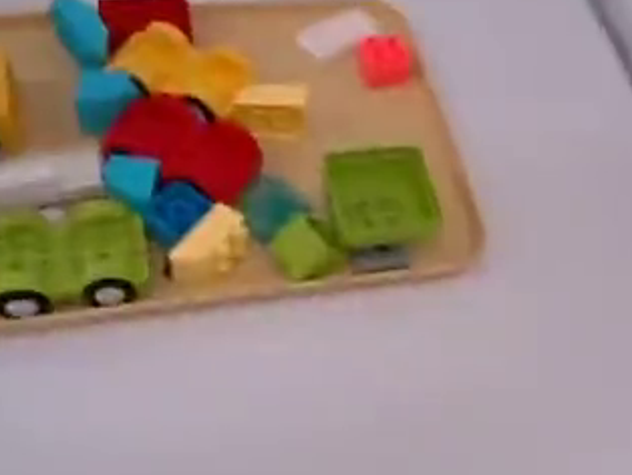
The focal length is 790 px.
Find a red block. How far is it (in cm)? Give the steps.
Pixel: (127, 13)
Opposite edges: (107, 25), (189, 12)
Span in the image = √((189 - 107)² + (25 - 12)²) = 83 px
Real span ≈ 5.8 cm
Depth = focal length × real span / span in the image = 790 × 5.8 / 83 = 55.2 cm
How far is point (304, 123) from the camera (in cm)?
56.0
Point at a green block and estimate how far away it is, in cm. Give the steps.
Pixel: (383, 202)
Opposite edges: (329, 204), (433, 190)
Span in the image = √((433 - 329)² + (204 - 190)²) = 105 px
Real span ≈ 6.6 cm
Depth = focal length × real span / span in the image = 790 × 6.6 / 105 = 49.7 cm
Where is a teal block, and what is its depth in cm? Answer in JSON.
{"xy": [79, 27], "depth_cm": 53.8}
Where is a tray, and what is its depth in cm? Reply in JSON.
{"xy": [351, 117], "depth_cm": 56.9}
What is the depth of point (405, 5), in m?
0.65
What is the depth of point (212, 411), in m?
0.44
